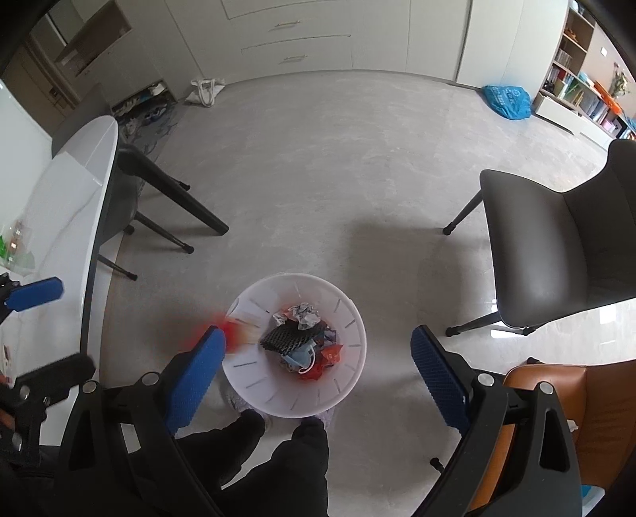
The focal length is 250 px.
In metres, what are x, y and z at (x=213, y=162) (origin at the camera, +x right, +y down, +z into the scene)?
(-0.604, -0.588, 1.258)

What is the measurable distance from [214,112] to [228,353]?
1.763 m

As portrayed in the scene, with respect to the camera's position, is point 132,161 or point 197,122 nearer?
point 132,161

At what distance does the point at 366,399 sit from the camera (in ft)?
2.590

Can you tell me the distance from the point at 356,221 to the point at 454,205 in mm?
484

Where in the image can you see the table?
(63, 225)

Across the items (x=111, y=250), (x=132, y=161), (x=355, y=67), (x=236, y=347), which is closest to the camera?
(x=236, y=347)

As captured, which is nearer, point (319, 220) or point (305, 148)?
point (319, 220)

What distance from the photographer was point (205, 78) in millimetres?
1446

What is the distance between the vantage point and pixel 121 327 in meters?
1.005

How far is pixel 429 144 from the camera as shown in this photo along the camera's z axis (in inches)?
43.92

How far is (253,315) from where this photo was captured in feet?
1.561

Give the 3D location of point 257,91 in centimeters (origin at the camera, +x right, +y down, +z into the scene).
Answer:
(-44.0, -127.2, 145.9)

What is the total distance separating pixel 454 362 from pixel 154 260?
54.23 inches

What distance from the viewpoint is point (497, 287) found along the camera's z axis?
1.527ft

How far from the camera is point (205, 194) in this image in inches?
46.59

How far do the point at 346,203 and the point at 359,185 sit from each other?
0.113 meters

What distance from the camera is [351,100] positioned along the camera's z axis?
4.234 ft
